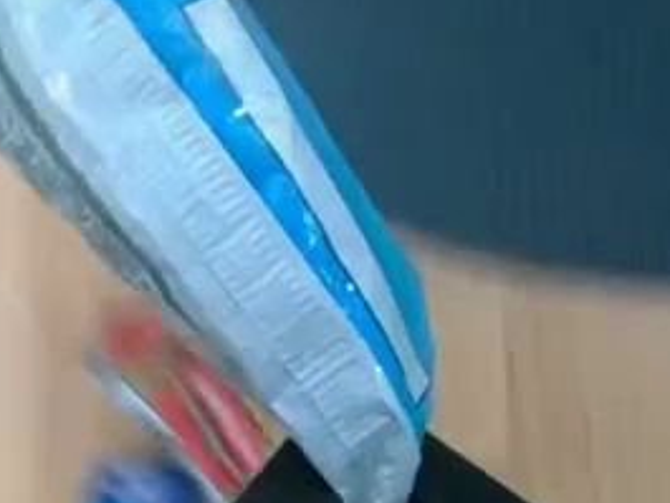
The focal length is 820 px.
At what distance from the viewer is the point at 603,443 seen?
17.9cm

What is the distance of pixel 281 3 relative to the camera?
0.642 ft

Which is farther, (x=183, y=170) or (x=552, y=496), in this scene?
(x=552, y=496)

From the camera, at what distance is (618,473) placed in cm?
17.8

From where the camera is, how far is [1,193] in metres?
0.209

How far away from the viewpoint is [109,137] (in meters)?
0.067

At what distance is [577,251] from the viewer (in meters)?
0.180

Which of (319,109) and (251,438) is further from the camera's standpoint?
(319,109)

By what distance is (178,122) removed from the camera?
0.068m

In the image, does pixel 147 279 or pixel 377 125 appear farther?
pixel 377 125

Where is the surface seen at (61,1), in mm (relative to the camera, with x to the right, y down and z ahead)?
(-22, -20, 66)

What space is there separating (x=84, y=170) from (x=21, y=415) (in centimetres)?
15.7

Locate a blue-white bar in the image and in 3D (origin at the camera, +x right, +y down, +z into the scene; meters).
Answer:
[170,180], at (-0.014, -0.006, 0.069)

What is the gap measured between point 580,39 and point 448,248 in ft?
0.174

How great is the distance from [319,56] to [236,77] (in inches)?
4.95

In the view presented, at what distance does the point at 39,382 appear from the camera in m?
0.204

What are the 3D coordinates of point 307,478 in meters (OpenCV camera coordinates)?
(-0.003, 0.023, 0.081)
